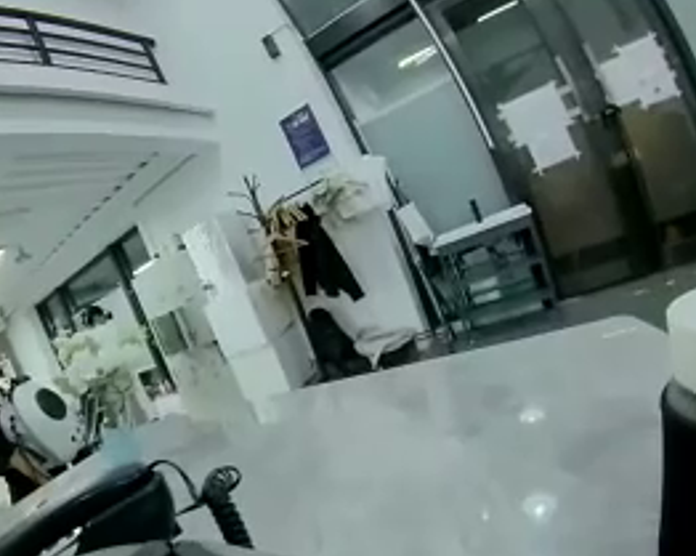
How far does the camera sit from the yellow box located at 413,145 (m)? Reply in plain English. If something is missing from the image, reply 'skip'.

skip

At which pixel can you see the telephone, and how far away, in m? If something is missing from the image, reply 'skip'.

86,512, 0.16 m

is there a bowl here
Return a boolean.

False

